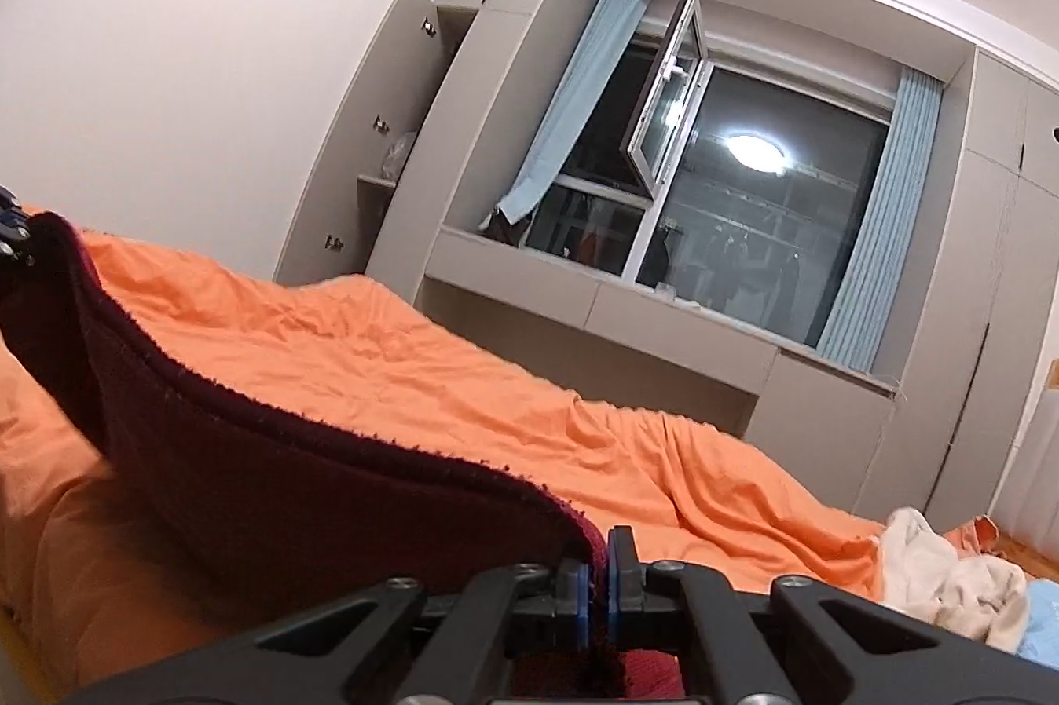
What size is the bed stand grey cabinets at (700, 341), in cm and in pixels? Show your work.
Real size ~ 67.4 cm
Edges: (594, 301), (768, 367)
Size in pixels = sqrt((768 - 594)**2 + (367 - 301)**2) = 186 px
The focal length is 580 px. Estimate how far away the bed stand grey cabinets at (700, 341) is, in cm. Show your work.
Distance from the camera = focal length * real size / size in pixels = 580 * 67.4 / 186 = 210.2 cm
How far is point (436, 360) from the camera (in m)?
1.430
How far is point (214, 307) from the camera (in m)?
1.003
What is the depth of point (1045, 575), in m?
0.997
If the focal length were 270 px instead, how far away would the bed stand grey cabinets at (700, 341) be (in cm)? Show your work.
Distance from the camera = focal length * real size / size in pixels = 270 * 67.4 / 186 = 97.8 cm
